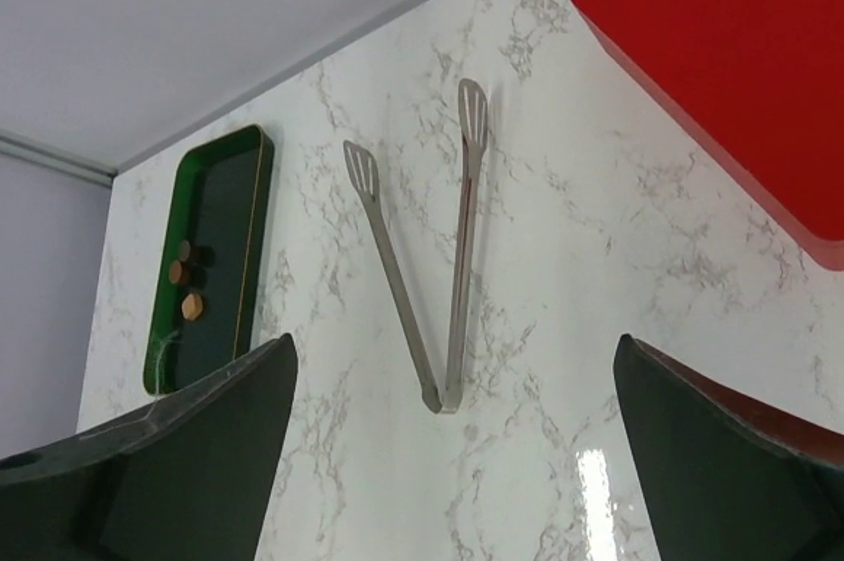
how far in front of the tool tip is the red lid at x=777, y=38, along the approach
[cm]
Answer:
20.6
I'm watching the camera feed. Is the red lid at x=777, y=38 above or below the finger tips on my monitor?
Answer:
above
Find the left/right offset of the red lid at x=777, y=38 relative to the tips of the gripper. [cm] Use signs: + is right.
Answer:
+17.2
